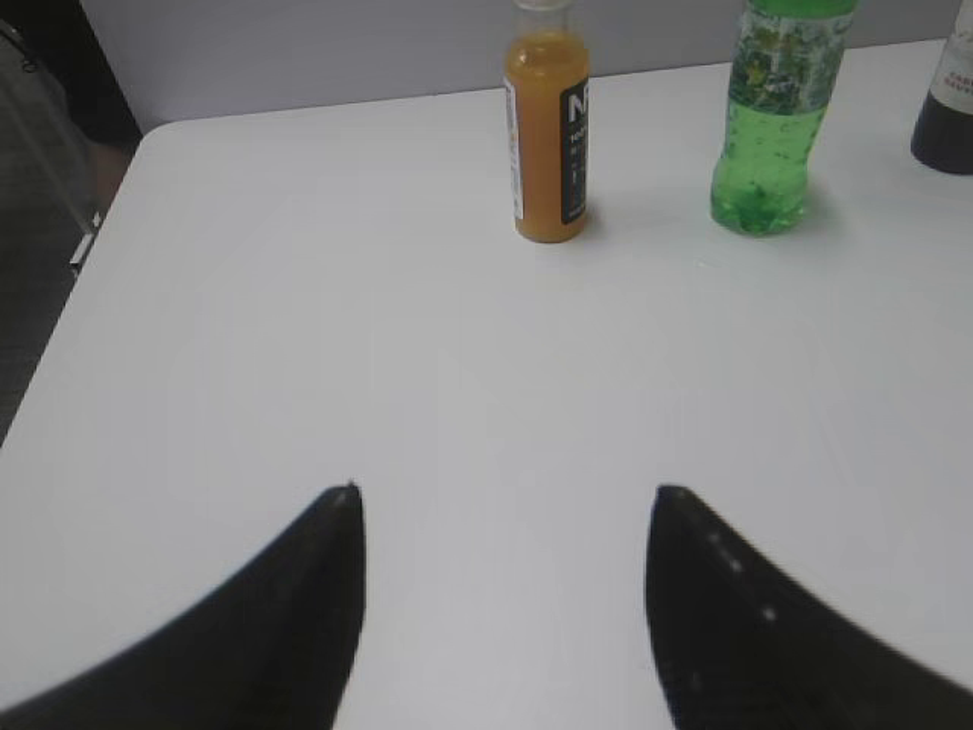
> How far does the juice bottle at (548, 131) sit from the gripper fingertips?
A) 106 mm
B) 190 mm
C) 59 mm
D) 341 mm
D)
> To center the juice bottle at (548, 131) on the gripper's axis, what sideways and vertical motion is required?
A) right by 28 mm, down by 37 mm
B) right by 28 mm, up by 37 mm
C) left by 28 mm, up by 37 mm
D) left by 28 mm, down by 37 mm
B)
